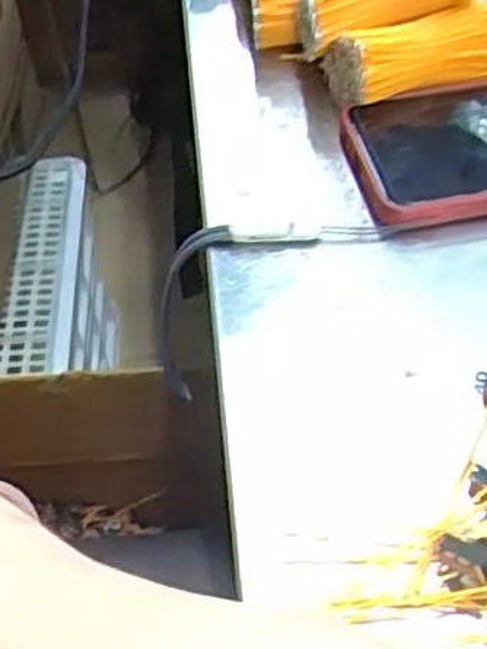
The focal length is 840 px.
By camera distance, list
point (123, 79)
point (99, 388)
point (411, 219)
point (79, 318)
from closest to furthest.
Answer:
point (411, 219) → point (99, 388) → point (79, 318) → point (123, 79)

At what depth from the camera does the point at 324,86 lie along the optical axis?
16.73 inches

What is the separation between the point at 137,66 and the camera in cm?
146.1

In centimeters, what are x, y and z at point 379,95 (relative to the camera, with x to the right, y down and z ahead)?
(6.3, -10.6, 38.7)

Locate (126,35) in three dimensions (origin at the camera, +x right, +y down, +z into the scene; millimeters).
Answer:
(-191, -469, 1357)

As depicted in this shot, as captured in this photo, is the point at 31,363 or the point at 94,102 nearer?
the point at 31,363

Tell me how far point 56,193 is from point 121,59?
0.520 metres

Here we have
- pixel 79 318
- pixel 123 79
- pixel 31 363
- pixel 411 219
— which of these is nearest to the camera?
pixel 411 219

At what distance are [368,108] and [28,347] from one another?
0.591 m

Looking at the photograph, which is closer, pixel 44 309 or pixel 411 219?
pixel 411 219

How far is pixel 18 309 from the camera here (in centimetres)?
93.2

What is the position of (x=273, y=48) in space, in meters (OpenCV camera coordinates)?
(0.016, -0.145, 0.441)

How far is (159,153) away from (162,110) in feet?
0.297

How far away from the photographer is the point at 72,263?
999mm

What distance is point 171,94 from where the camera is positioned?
5.006 feet

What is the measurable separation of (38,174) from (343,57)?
74.1 centimetres

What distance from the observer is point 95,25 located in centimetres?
137.8

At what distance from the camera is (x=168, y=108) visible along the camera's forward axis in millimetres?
1569

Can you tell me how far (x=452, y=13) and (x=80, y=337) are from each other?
2.283 ft

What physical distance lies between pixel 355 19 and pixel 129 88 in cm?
122.3

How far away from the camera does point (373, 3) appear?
0.389 metres

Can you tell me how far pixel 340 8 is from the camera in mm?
387
